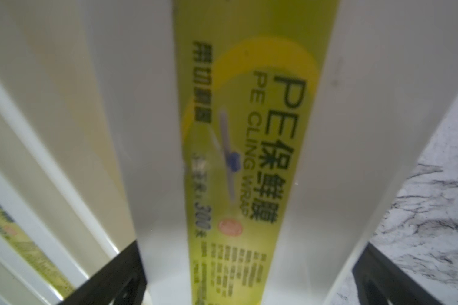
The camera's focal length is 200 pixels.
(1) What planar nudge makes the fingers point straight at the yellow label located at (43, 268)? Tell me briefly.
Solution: Translate 143 millimeters to the left and 51 millimeters down.
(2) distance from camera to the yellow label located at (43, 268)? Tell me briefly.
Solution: It's 139 millimeters away.
